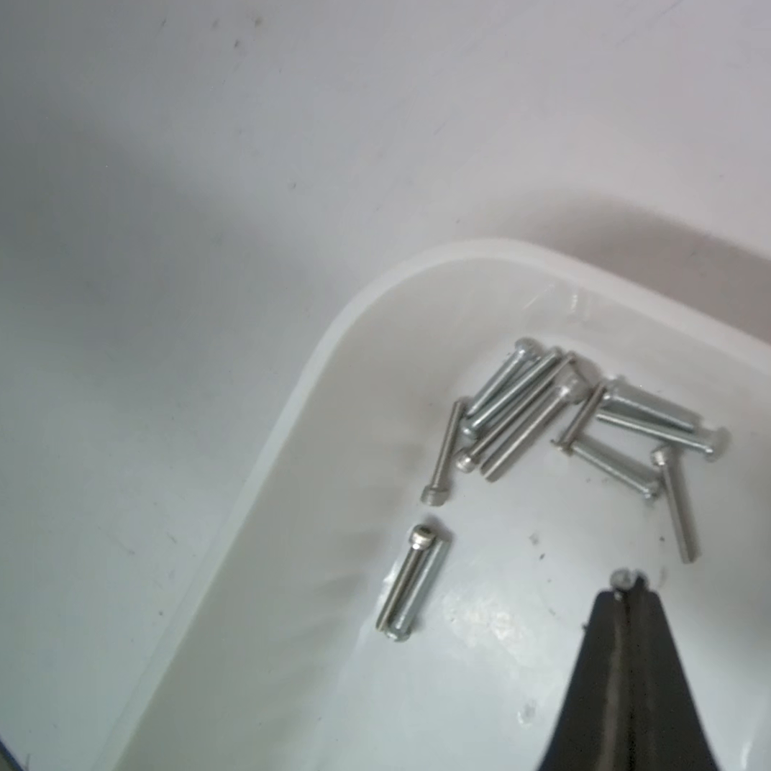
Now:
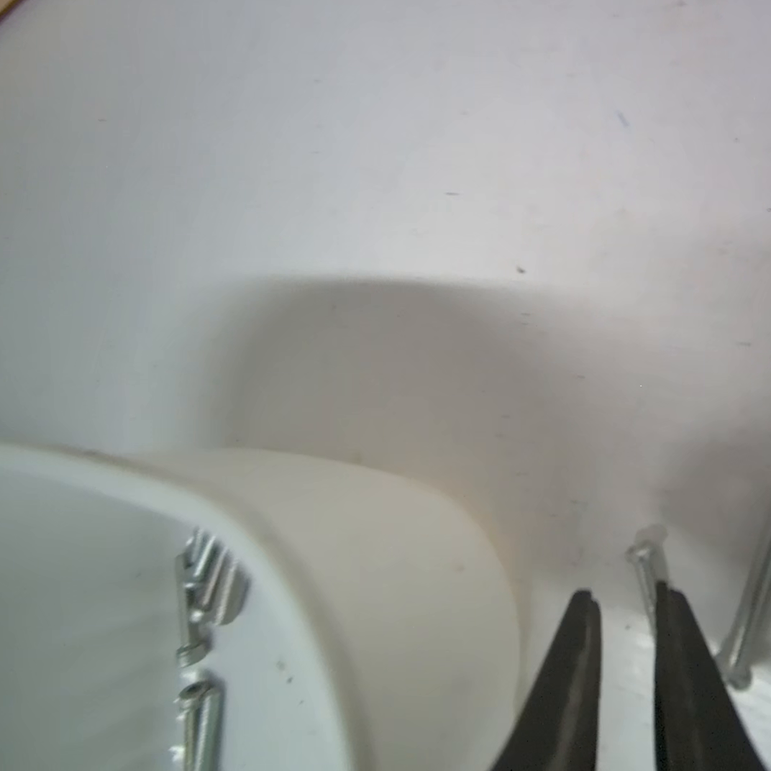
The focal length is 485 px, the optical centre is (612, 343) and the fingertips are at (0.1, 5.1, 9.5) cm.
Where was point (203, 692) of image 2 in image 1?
[434, 536]
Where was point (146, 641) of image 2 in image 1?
[401, 468]
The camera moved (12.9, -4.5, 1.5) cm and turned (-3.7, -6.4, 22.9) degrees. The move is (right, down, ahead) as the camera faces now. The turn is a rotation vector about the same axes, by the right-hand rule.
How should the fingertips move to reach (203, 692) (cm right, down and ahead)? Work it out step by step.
In image 1: (434, 536)
Lens distortion: small
Without the rotation = (434, 536) rotated by (3.7, 6.4, -22.9) degrees = (573, 538)
Shift in x = 573 - 203 = 370 px
Pixels from centre = 573 - 612 = -39 px
Depth = (focal length * move right - pixels from centre * move ahead) / shift = (485 * 12.9 - (-39) * 1.5) / 370 = (6256.5 - (-58.5)) / 370 = 6315 / 370 = 17.1 cm
Right of the camera ~ -14.5 cm
Down from the camera ~ 11.5 cm
From the fingertips = (right, down, depth) - fingertips = (-14.5, 11.5, 17.1) - (0.1, 5.1, 9.5) = (-14.6, 6.4, 7.6) cm
Between the fingers? no
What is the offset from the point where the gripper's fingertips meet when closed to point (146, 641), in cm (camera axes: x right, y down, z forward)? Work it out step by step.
In image 1: (401, 468)
Lens distortion: small
Without the rotation = (401, 468) rotated by (3.7, 6.4, -22.9) degrees = (519, 490)
Shift in x = 519 - 146 = 373 px
Pixels from centre = 519 - 612 = -93 px
Depth = (focal length * move right - pixels from centre * move ahead) / shift = (485 * 12.9 - (-93) * 1.5) / 373 = (6256.5 - (-139.5)) / 373 = 6396 / 373 = 17.1 cm
Right of the camera ~ -16.5 cm
Down from the camera ~ 9.8 cm
From the fingertips = (right, down, depth) - fingertips = (-16.5, 9.8, 17.1) - (0.1, 5.1, 9.5) = (-16.6, 4.7, 7.6) cm
Between the fingers? no
